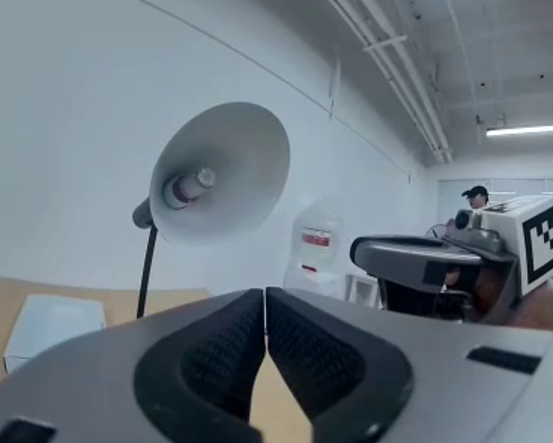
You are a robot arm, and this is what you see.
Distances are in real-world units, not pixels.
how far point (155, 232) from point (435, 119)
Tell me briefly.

Roughly 3.47 meters in a straight line.

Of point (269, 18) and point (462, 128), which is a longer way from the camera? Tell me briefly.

Farther: point (462, 128)

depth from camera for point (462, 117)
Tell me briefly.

Depth: 3.72 meters.

